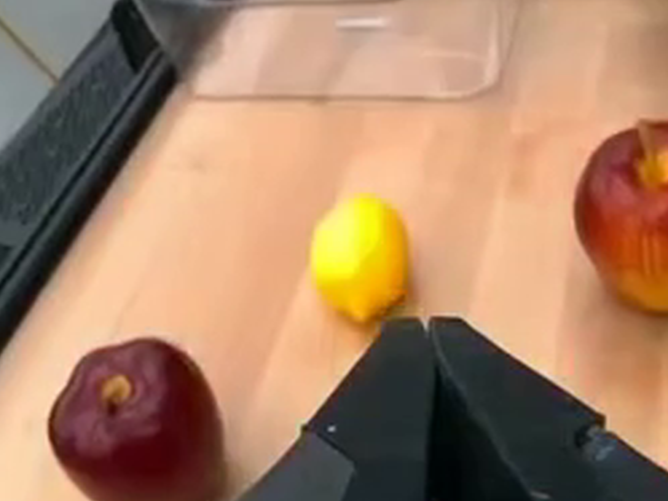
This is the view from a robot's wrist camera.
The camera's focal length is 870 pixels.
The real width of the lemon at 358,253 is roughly 5 cm.
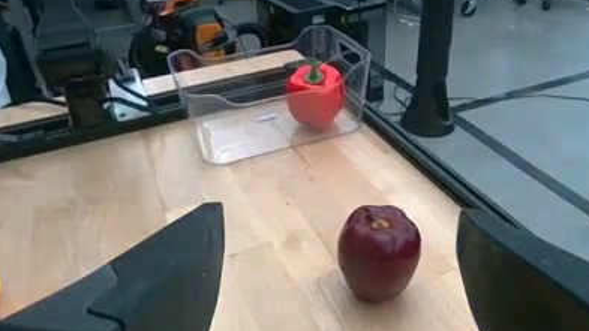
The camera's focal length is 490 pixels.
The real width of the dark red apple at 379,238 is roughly 7 cm.
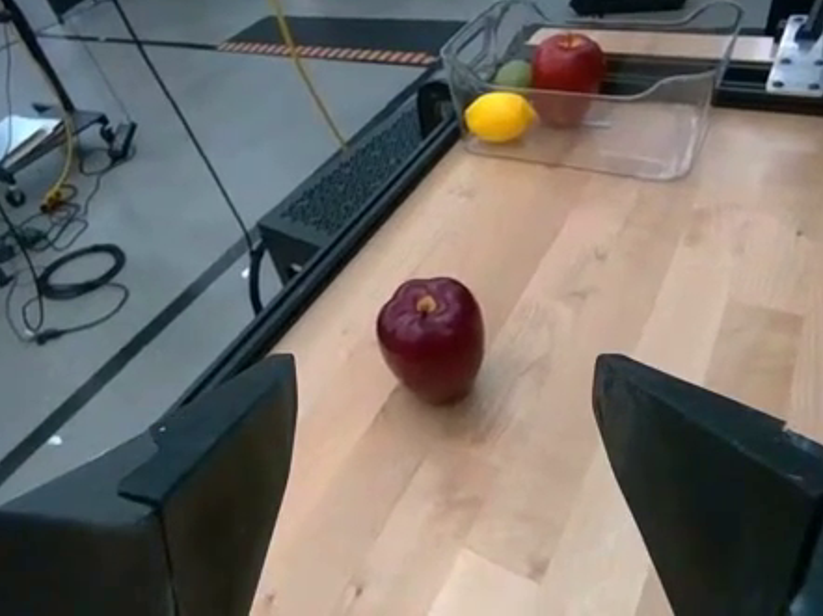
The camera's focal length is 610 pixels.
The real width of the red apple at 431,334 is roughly 7 cm.
